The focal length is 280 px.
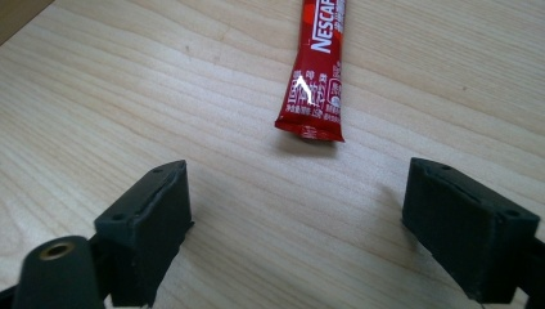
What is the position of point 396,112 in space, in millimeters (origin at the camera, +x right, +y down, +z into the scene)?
(54, -18, 120)

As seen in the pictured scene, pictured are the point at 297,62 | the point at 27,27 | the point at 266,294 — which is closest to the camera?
the point at 266,294

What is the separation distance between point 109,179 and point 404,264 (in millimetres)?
114

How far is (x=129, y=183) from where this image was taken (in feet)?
0.36

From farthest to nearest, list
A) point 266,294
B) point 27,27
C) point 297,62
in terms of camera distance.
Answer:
point 27,27, point 297,62, point 266,294

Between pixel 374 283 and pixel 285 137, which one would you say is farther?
pixel 285 137

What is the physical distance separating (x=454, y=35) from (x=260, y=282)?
145 millimetres

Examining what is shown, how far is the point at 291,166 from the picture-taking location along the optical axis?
0.11 metres

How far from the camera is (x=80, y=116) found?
0.394 feet

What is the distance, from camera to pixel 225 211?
10.4 cm

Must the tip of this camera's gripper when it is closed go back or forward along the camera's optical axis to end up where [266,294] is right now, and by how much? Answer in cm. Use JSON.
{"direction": "back", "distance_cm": 1.9}

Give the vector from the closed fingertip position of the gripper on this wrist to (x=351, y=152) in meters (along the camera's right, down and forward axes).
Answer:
(0.023, -0.007, 0.001)

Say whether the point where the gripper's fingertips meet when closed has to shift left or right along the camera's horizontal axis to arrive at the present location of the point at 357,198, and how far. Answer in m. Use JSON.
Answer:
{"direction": "right", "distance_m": 0.024}

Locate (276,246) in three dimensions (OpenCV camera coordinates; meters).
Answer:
(0.002, 0.033, 0.100)

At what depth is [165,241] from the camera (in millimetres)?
70

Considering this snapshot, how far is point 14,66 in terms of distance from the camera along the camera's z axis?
5.14 inches

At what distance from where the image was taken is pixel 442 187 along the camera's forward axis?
71mm

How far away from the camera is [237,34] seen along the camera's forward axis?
138 mm

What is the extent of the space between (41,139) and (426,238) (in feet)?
0.49

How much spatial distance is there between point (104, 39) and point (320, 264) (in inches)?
5.66

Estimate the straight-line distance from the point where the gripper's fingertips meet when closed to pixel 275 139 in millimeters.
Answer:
15

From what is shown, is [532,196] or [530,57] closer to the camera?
[532,196]

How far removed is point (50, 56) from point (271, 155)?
118 mm

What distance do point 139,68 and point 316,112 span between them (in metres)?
0.09

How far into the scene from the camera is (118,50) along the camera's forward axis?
13.4 cm

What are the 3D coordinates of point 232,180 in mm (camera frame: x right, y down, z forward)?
(-16, 10, 109)

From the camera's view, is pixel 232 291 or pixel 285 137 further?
pixel 285 137
